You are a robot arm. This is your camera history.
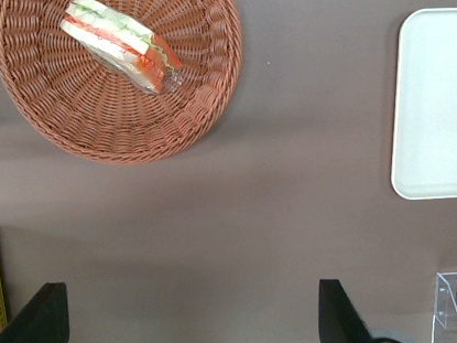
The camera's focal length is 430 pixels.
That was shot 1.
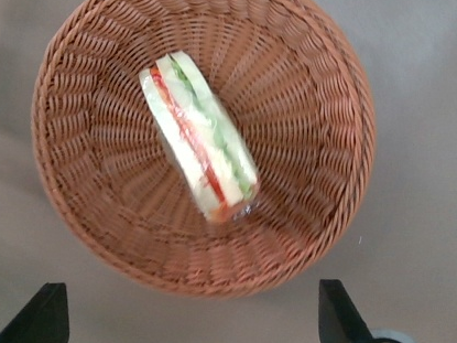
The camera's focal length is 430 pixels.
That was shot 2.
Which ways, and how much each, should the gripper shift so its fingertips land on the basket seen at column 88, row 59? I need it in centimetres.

Left by 10.7 cm, up by 7.9 cm, forward by 23.8 cm

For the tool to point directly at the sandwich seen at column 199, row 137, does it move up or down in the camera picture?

Up

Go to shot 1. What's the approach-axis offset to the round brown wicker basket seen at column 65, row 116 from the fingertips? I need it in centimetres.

40.0 cm

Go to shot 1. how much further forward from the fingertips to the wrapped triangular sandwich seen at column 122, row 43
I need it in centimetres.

30.8 cm

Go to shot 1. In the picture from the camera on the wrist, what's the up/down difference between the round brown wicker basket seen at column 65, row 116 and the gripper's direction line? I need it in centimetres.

Up by 0.6 cm

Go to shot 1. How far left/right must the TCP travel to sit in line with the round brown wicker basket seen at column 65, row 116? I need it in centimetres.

Left by 19.0 cm

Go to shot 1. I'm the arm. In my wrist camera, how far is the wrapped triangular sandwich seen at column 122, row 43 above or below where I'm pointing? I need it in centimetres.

Up by 9.5 cm

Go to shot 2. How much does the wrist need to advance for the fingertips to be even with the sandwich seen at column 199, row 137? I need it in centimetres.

16.2 cm

